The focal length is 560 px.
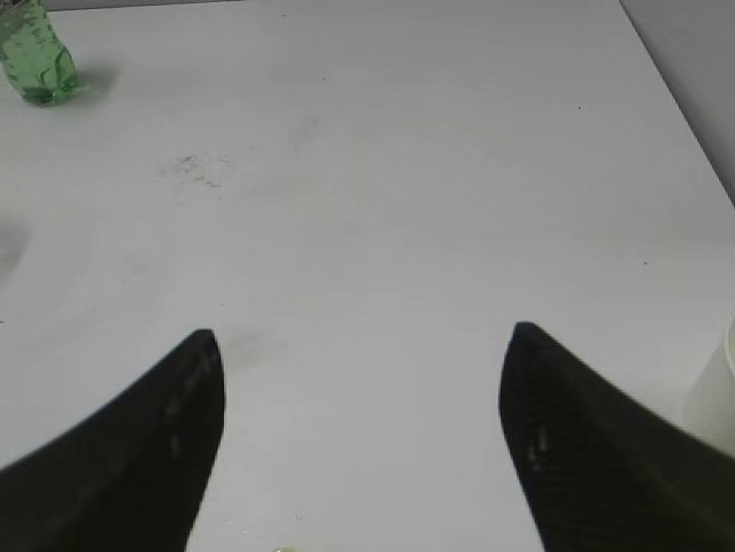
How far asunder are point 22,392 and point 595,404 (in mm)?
380

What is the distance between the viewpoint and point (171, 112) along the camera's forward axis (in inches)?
20.62

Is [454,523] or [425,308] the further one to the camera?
[425,308]

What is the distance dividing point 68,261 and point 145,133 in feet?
0.466

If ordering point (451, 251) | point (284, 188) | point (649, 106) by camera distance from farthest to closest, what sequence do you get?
1. point (649, 106)
2. point (284, 188)
3. point (451, 251)

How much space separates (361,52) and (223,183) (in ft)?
0.685

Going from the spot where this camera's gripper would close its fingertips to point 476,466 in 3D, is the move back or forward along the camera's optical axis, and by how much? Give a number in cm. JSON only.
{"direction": "forward", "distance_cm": 20.4}

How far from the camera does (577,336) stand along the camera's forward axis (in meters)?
0.372

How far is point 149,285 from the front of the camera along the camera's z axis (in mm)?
408

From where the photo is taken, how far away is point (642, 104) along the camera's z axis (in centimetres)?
50.4

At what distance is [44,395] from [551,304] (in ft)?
1.104

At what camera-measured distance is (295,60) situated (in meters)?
0.564

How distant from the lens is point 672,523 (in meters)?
0.063

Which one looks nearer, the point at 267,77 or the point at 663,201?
the point at 663,201

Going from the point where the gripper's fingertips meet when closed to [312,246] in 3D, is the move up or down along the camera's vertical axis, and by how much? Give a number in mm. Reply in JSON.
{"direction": "up", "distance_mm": 32}

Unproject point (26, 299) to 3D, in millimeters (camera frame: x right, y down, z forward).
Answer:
(-244, 32, 405)

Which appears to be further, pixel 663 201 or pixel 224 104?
pixel 224 104

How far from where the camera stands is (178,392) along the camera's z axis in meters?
0.092

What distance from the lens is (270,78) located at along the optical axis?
548mm

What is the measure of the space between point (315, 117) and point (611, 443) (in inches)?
18.33

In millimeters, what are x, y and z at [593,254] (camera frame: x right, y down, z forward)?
(161, 0, 410)

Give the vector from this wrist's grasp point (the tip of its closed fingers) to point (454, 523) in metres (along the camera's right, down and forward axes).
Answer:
(0.047, 0.120, 0.186)

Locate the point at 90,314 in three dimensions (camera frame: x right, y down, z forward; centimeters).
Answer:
(-19.5, 4.1, 39.5)

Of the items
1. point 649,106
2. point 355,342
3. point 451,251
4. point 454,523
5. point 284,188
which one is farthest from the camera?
point 649,106

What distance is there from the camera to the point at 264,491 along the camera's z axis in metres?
0.321

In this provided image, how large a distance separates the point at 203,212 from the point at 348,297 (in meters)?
0.143

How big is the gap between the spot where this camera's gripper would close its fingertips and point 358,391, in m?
0.240
